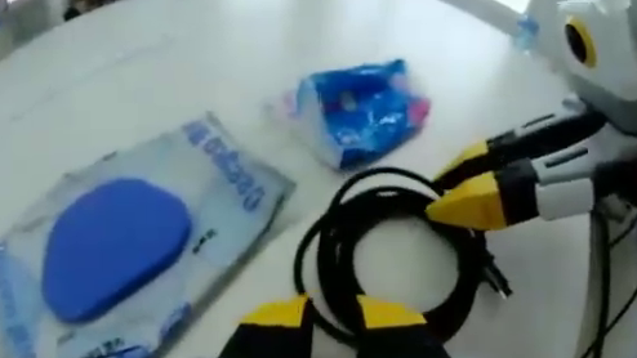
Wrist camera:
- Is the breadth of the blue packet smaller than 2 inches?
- No
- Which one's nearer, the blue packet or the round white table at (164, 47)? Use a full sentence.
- Of the blue packet and the round white table, the lower depth value goes to the blue packet.
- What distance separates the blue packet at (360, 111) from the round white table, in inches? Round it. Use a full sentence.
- distance from the blue packet to the round white table is roughly 11 inches
